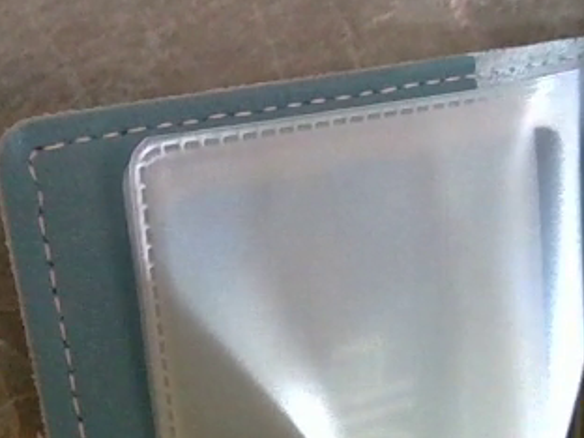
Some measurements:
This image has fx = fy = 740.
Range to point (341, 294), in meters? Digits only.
0.090
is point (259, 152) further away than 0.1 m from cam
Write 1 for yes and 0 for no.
0
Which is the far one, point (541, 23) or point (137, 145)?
point (541, 23)
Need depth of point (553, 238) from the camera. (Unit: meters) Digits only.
0.099
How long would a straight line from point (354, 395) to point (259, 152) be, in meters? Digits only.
0.032
